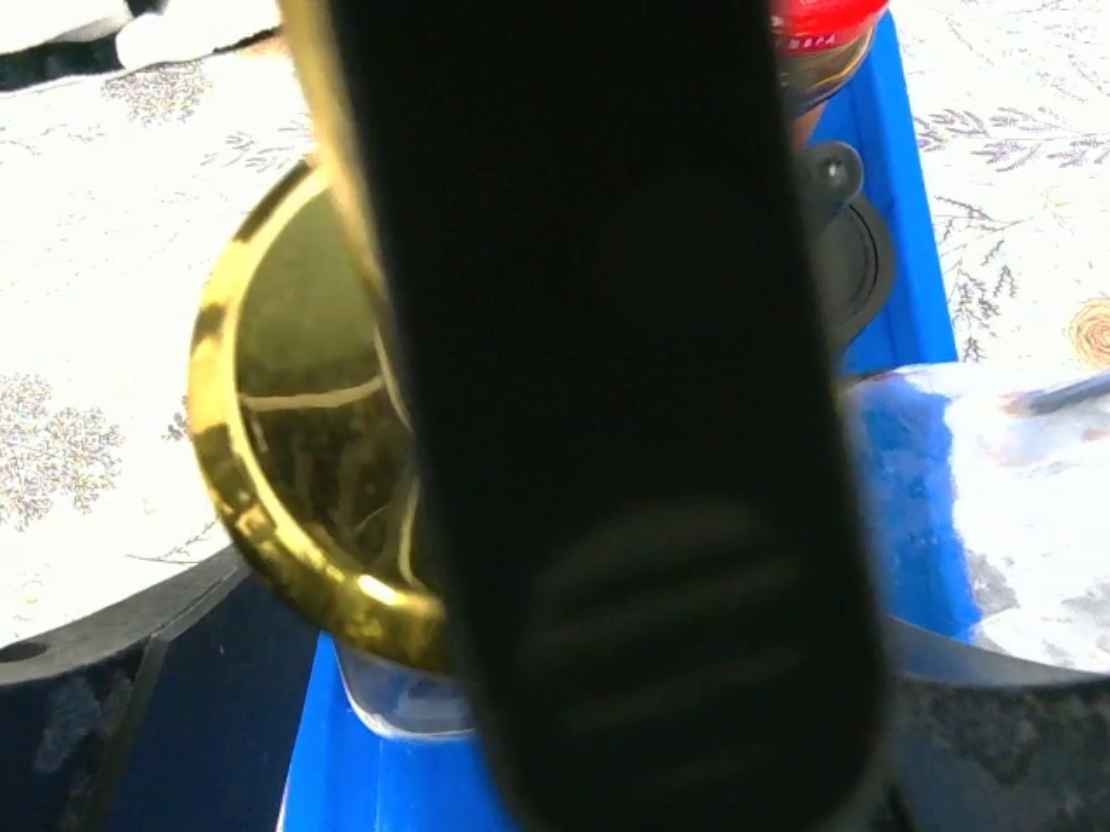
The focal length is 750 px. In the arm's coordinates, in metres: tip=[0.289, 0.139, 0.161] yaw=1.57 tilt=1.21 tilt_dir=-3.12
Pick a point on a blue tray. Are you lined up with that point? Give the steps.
Blue tray: pixel (373, 784)
Spot straight below the gripper: (513, 598)
Error right in the picture ≈ -0.050 m
Error up in the picture ≈ -0.066 m
Picture right, in the arm's axes = (cos(yaw), sin(yaw)) = (cos(1.57), sin(1.57)) = (0.001, 1.000)
Picture up, in the arm's axes = (-sin(yaw), cos(yaw)) = (-1.000, 0.001)
Move = error right * picture right + error up * picture up = -0.050 * (0.001, 1.000) + (-0.066) * (-1.000, 0.001) = (0.066, -0.050) m
New position = tip + move = (0.289, 0.139) + (0.066, -0.050) = (0.355, 0.089) m
Length of the move = sqrt(0.066^2 + (-0.050)^2) = 0.083 m
Lined up (within 0.02 m)? 0.083 >= 0.02, so no
